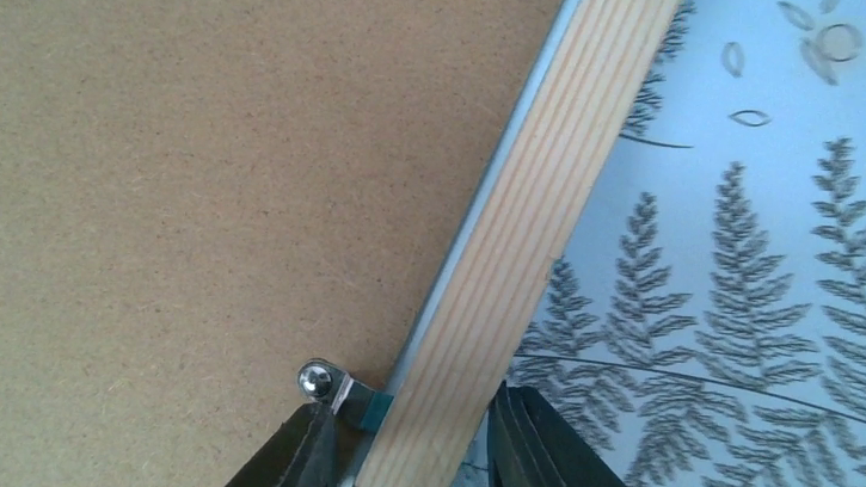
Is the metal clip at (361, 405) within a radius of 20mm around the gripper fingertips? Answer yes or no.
Yes

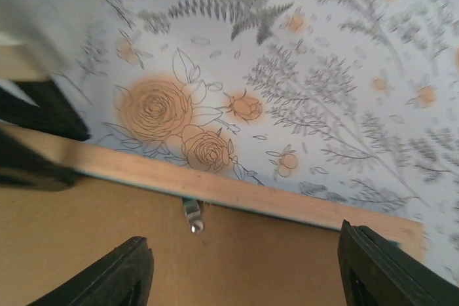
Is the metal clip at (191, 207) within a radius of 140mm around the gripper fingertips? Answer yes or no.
Yes

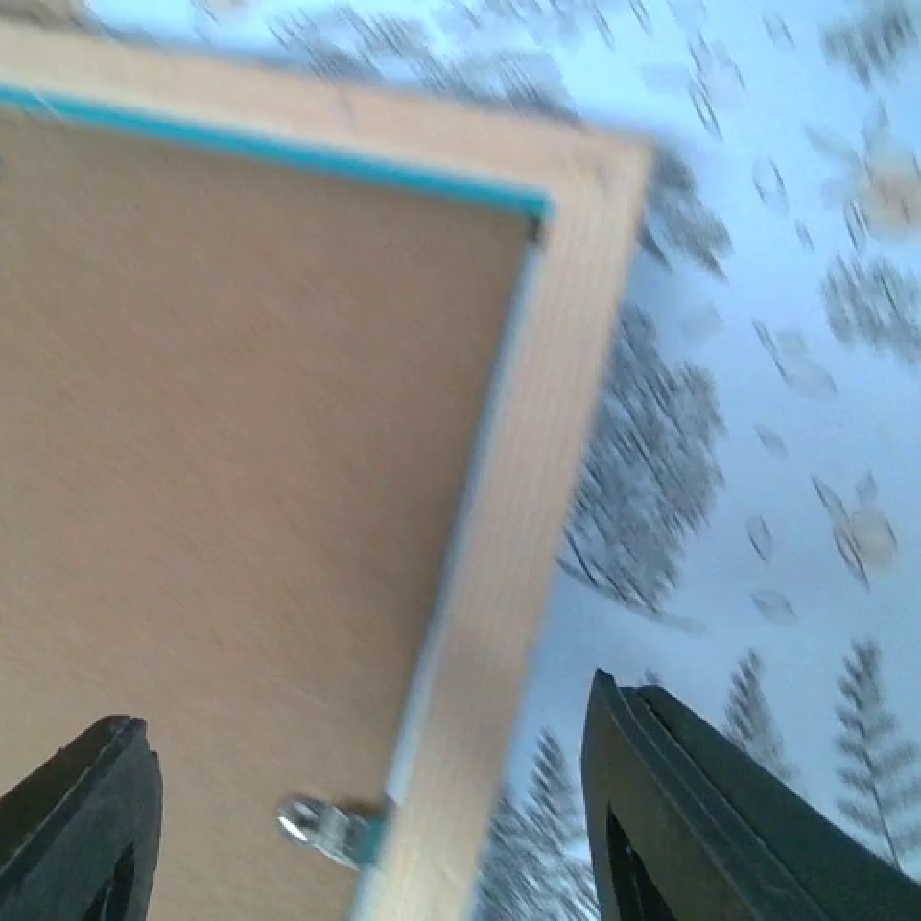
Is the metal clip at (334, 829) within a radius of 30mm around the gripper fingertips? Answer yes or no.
No

